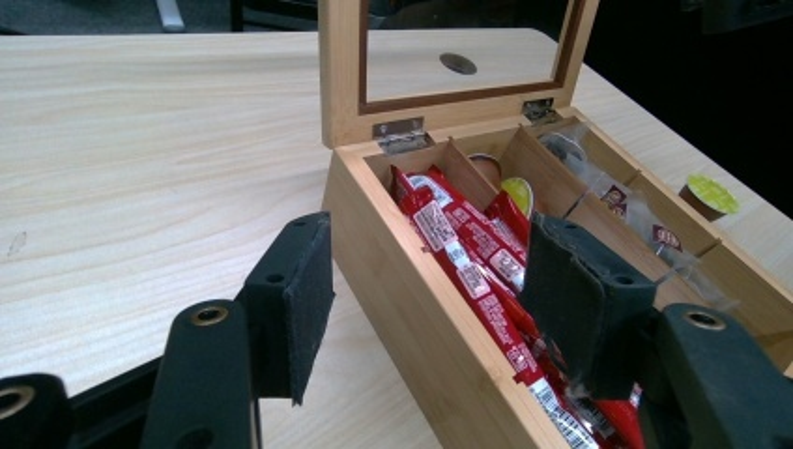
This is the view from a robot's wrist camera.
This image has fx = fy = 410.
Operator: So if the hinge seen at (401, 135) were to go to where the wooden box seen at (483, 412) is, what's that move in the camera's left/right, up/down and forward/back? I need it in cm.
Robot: right 3.5cm, down 13.6cm, back 7.9cm
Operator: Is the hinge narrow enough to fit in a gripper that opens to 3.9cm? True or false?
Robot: true
